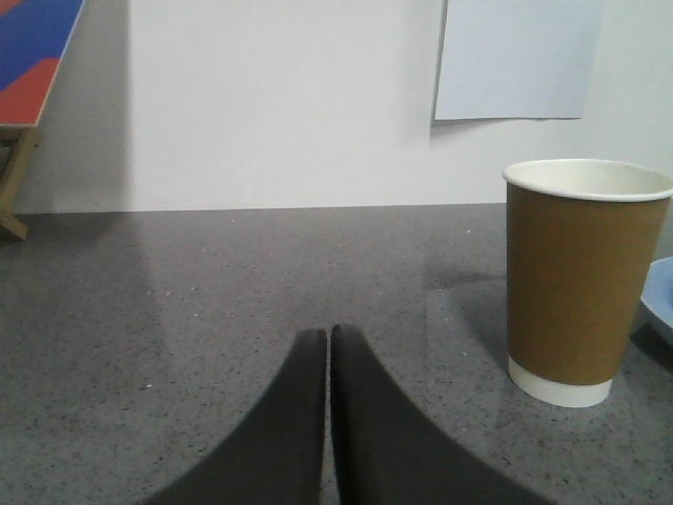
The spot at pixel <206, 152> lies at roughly 26.5 inches from the camera.
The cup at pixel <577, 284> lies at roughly 10.9 inches from the camera.
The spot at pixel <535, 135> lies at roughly 26.8 inches from the camera.
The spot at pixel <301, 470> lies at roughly 2.5 inches from the camera.
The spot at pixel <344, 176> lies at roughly 27.2 inches from the camera.
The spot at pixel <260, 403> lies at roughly 3.3 inches from the camera.
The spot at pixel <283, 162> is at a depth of 26.8 inches.
